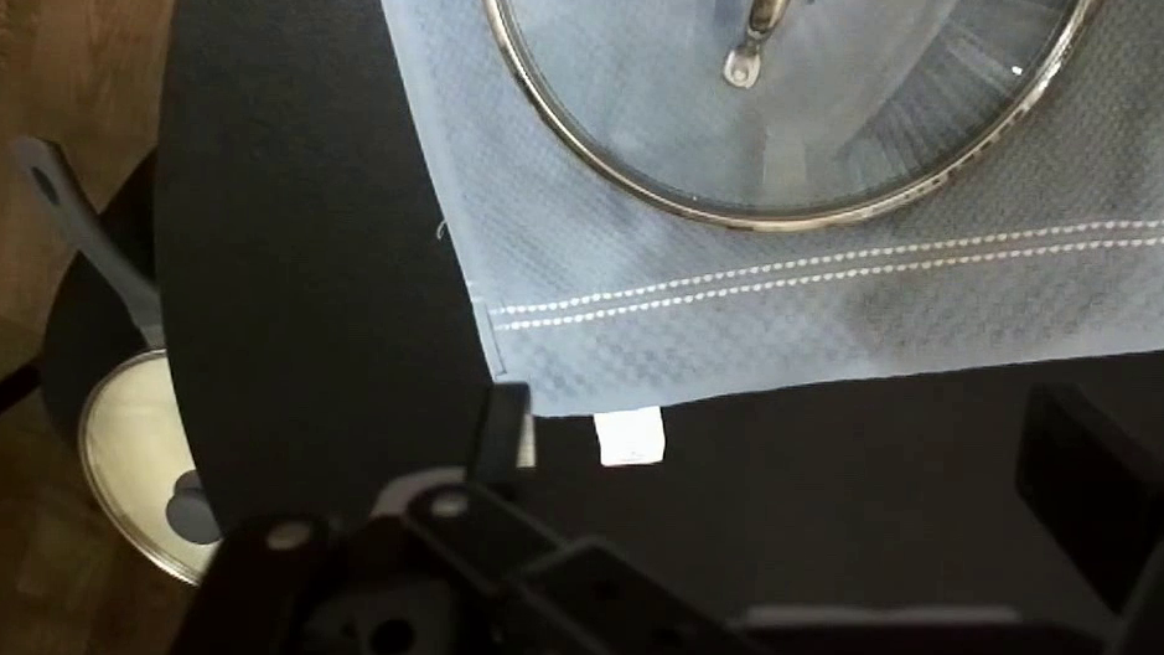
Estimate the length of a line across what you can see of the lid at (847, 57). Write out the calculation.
Physical size ~ 22.7 cm
Opposite edges: (507, 57), (1062, 57)
Apparent size = 1062 - 507 = 555 px
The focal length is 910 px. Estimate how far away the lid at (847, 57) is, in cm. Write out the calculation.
Depth = focal length * physical size / apparent size = 910 * 22.7 / 555 = 37.2 cm
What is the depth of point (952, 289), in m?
0.413
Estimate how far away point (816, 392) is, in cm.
44.8
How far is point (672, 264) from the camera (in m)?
0.425
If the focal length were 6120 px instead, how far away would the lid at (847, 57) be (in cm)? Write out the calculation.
Depth = focal length * physical size / apparent size = 6120 * 22.7 / 555 = 250.3 cm
